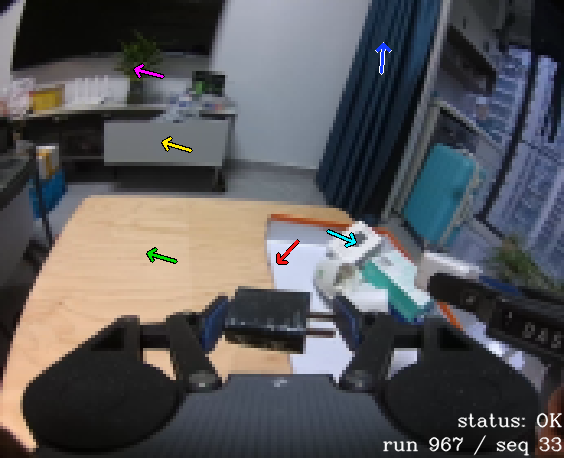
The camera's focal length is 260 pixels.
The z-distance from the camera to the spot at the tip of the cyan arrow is 39 cm.
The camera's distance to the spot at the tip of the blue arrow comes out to 104 cm.
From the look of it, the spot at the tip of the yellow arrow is 103 cm from the camera.
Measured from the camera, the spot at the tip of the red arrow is 38 cm away.
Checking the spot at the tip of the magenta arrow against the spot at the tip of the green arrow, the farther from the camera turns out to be the spot at the tip of the magenta arrow.
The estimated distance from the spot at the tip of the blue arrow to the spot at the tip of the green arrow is 149 cm.
